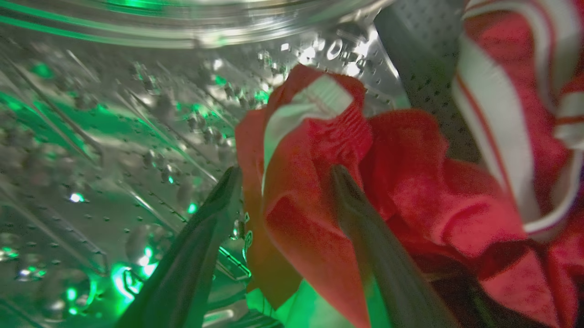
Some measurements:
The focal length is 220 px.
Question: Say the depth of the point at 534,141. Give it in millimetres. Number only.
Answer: 112

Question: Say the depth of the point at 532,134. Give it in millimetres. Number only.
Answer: 113

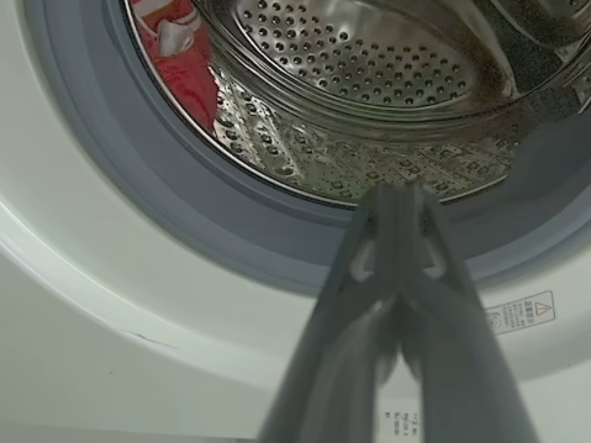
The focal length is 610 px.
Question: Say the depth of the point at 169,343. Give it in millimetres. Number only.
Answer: 444

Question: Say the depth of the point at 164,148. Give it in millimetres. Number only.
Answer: 401

